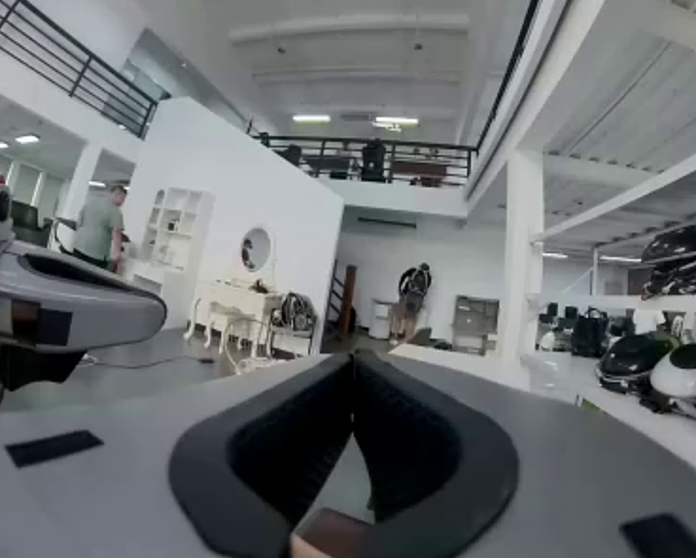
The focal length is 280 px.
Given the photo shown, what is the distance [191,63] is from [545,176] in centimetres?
650.2

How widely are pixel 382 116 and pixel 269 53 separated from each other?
11.104 feet

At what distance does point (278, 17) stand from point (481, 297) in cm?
692.8

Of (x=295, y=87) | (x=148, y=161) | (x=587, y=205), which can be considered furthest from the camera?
(x=295, y=87)

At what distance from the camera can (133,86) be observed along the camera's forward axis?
134.56 inches

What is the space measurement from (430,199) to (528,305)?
2.678 metres

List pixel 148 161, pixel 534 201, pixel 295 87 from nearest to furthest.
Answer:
pixel 534 201
pixel 148 161
pixel 295 87

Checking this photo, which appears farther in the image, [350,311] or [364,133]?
[364,133]

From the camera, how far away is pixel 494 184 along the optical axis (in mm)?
2686

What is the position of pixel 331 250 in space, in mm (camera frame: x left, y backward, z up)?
(181, -3170, 313)

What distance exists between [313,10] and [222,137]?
3.365 m

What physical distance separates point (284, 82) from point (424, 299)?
628.3 cm

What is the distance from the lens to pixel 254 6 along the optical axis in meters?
3.868

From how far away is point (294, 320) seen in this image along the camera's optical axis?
9.535 feet

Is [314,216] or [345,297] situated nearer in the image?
[314,216]

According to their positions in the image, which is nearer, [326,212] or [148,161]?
[326,212]

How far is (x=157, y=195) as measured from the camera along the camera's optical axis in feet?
11.421

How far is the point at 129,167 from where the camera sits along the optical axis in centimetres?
400.6

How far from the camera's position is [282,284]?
3270 mm

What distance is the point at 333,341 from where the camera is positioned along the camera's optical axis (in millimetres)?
4185

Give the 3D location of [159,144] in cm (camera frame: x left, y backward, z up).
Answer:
(305.2, -370.6, 199.0)

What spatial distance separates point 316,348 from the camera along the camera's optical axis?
323.6cm

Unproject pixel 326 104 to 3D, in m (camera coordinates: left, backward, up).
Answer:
(0.648, -6.882, 4.799)
